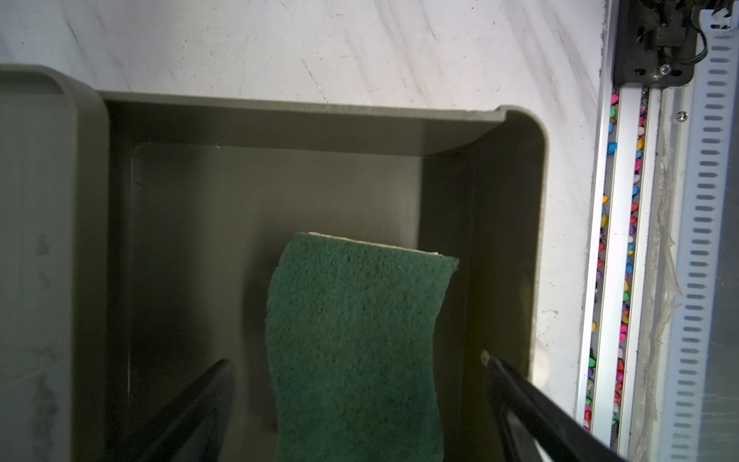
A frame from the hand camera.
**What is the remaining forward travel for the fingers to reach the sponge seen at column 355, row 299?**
1.5 cm

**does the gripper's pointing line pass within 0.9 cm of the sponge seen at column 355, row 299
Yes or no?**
no

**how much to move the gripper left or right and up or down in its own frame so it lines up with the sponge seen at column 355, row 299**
0.3 cm left; 2.0 cm up

